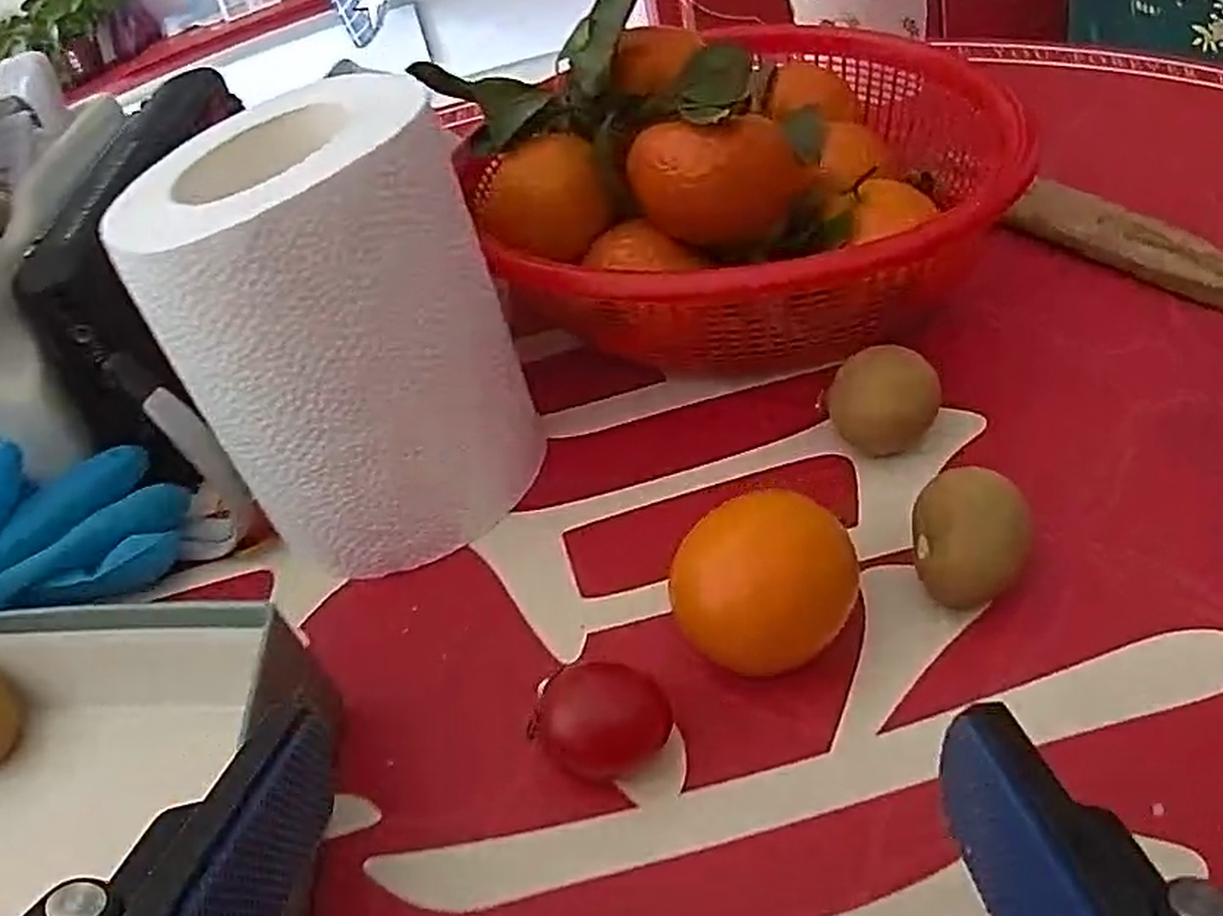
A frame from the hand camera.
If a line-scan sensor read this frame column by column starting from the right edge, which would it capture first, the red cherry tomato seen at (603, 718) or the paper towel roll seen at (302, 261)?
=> the red cherry tomato
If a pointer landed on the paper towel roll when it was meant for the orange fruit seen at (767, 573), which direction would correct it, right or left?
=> right
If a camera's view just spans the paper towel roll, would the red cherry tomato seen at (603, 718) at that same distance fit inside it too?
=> yes
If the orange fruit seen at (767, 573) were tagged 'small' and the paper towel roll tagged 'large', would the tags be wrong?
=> no
